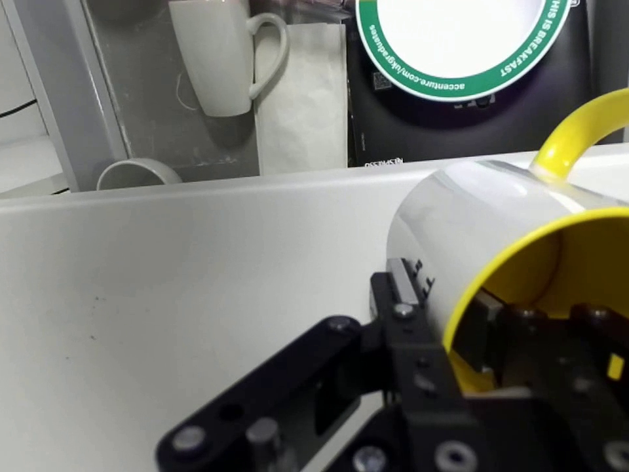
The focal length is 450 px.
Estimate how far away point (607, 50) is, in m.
0.365
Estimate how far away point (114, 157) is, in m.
0.521
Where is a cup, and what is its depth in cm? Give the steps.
Pixel: (215, 28)
Opposite edges: (183, 58), (284, 58)
Size in pixels = 284 - 183 = 101 px
Actual size ≈ 9.2 cm
Depth = focal length × actual size / size in pixels = 450 × 9.2 / 101 = 41.0 cm
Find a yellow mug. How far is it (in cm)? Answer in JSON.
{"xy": [500, 230], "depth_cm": 12.3}
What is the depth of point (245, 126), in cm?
48.6
